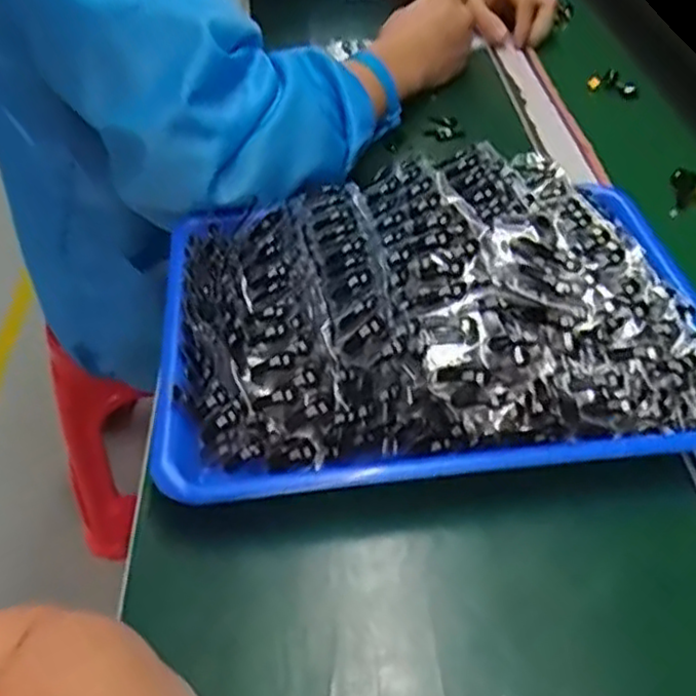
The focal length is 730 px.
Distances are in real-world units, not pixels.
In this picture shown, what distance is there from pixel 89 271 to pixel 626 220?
1.772 feet

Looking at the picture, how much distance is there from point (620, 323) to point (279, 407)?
0.19 metres

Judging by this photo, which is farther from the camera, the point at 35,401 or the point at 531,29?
the point at 35,401

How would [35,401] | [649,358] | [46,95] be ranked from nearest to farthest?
[649,358], [46,95], [35,401]

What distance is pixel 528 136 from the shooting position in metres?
0.66

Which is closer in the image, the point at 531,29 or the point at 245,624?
the point at 245,624

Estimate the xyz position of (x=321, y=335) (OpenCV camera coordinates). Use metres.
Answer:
(-0.015, -0.007, 0.407)

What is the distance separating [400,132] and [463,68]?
0.406ft

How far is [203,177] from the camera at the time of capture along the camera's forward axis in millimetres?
505

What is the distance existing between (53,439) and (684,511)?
54.81 inches

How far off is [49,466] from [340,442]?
1321mm

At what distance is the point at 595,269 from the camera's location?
1.319 ft

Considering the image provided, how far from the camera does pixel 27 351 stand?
151.4 cm

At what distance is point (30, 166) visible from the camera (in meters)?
0.70

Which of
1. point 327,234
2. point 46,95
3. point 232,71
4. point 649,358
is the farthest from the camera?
point 46,95

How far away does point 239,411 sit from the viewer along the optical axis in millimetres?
400

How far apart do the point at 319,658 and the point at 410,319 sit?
168 millimetres

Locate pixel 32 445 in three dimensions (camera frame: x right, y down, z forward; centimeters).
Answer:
(-66.9, 20.6, 154.8)

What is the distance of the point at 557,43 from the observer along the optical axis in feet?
2.68

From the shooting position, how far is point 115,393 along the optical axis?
0.98m

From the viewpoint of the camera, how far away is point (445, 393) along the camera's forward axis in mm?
377

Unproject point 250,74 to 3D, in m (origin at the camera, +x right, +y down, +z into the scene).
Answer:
(-0.070, -0.198, 0.529)

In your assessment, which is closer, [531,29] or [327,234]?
[327,234]
